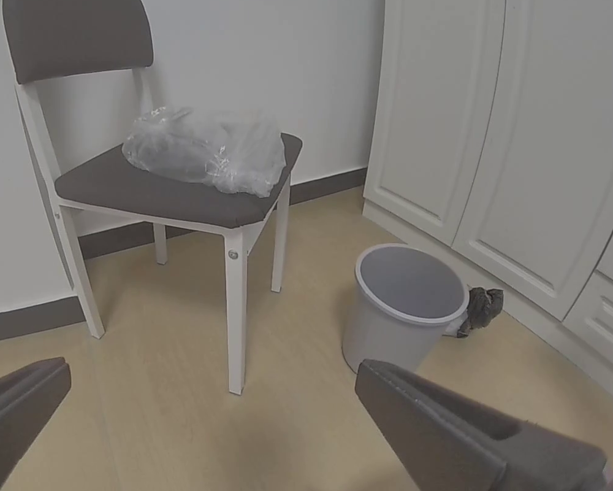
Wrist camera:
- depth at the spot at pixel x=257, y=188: 14.6 in.
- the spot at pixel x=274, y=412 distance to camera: 24.2 in.
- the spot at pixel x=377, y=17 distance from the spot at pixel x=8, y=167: 54.0 in.
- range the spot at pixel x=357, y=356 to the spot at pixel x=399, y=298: 7.2 in.
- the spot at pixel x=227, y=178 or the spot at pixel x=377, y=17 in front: The spot at pixel x=227, y=178.
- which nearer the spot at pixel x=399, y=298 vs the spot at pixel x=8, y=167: The spot at pixel x=8, y=167.
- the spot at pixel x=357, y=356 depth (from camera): 27.3 in.
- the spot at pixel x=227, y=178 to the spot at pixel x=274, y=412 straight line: 19.2 in.
